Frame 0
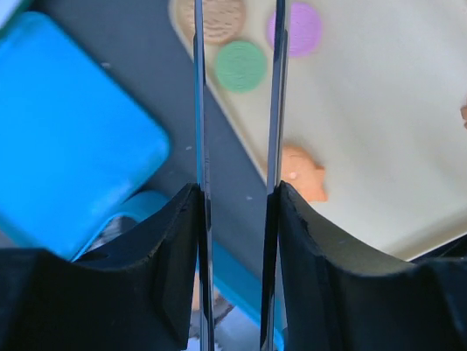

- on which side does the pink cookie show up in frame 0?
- right
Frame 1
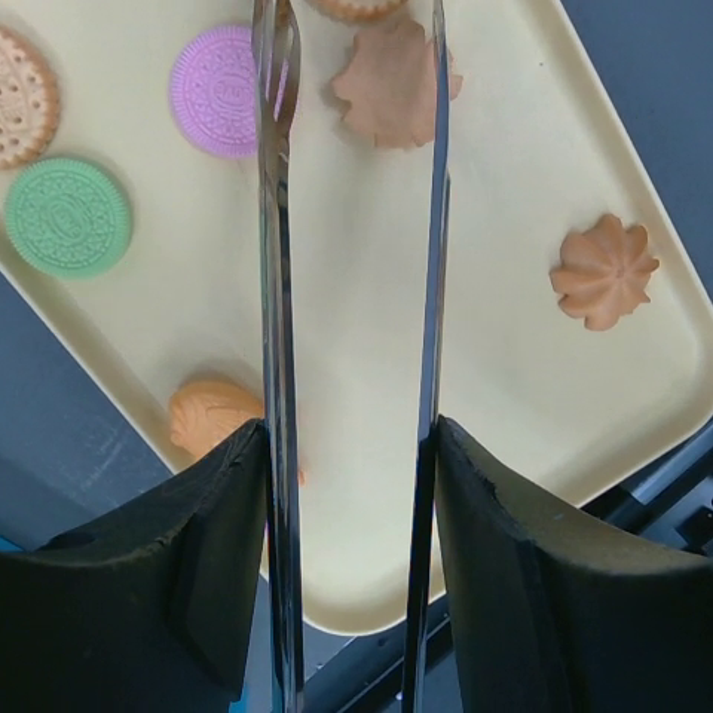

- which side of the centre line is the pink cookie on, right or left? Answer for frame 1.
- left
